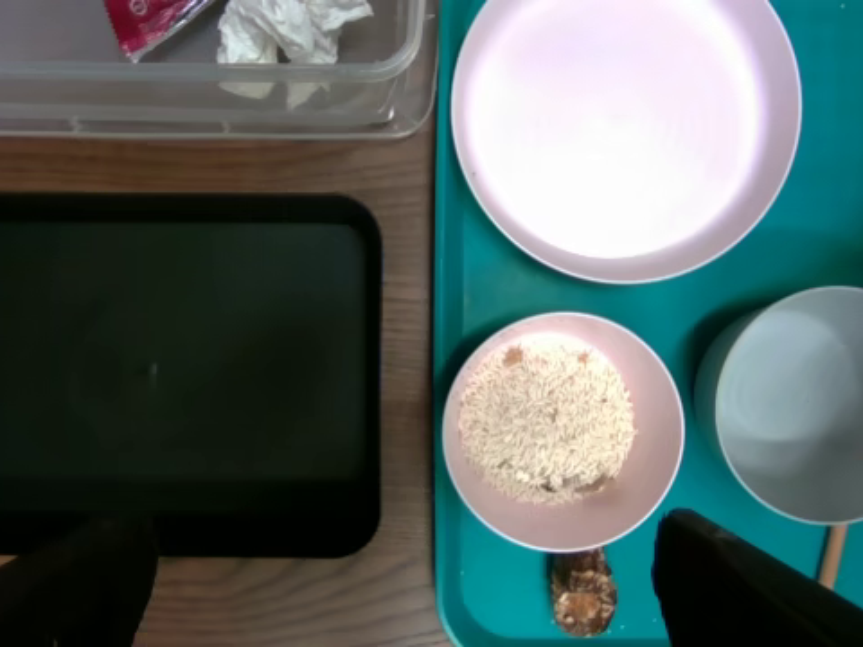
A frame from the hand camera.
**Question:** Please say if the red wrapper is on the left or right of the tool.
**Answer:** left

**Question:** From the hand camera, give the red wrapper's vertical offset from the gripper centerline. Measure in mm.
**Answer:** 78 millimeters up

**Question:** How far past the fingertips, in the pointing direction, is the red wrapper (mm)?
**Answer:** 257 millimeters

